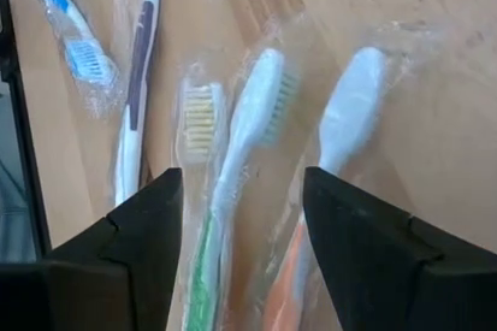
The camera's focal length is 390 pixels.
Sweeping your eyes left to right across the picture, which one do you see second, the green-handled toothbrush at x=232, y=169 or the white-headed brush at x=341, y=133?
The white-headed brush

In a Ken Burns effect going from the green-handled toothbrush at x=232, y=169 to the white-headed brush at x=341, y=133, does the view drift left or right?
Right

